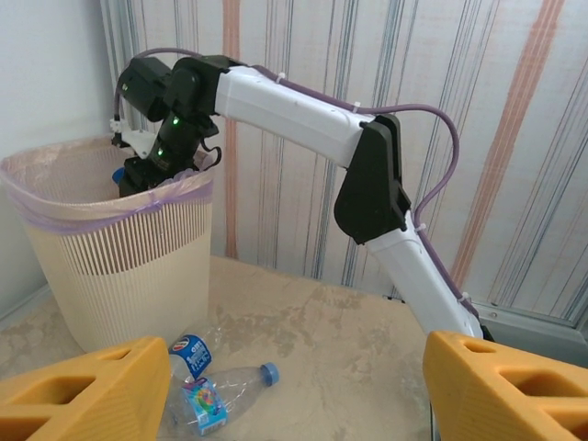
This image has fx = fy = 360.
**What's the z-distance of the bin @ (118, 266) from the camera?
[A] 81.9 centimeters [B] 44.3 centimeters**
[B]

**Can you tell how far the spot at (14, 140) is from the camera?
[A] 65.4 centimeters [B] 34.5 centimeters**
[A]

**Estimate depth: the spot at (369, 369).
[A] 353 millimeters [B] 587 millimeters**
[B]

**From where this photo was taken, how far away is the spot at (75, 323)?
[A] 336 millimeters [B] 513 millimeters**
[B]

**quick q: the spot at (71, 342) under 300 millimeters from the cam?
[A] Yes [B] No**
[B]

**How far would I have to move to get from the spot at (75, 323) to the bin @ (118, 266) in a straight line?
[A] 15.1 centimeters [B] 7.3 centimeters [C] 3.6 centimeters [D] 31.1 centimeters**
[A]

